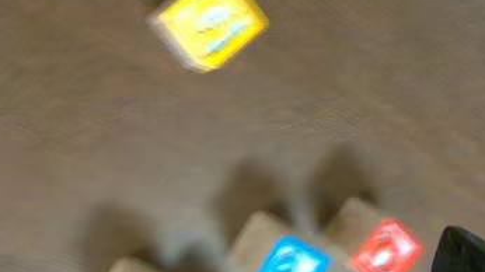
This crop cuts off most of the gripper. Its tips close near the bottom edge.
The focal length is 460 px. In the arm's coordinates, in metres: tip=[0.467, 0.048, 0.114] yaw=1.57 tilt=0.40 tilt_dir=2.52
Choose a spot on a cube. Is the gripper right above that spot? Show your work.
Cube: at (209, 20)
Spot straight below the gripper: (115, 140)
Offset right in the picture ≈ 0.034 m
Offset up in the picture ≈ 0.055 m
Picture right, in the arm's axes = (cos(yaw), sin(yaw)) = (cos(1.57), sin(1.57)) = (0.001, 1.000)
Picture up, in the arm's axes = (-sin(yaw), cos(yaw)) = (-1.000, 0.001)
Move = offset right * picture right + offset up * picture up = 0.034 * (0.001, 1.000) + 0.055 * (-1.000, 0.001) = (-0.055, 0.034) m
Target = tip + move = (0.467, 0.048) + (-0.055, 0.034) = (0.412, 0.082) m
Length of the move = sqrt((-0.055)^2 + 0.034^2) = 0.065 m
Lined up (within 0.02 m)? 0.065 >= 0.02, so no
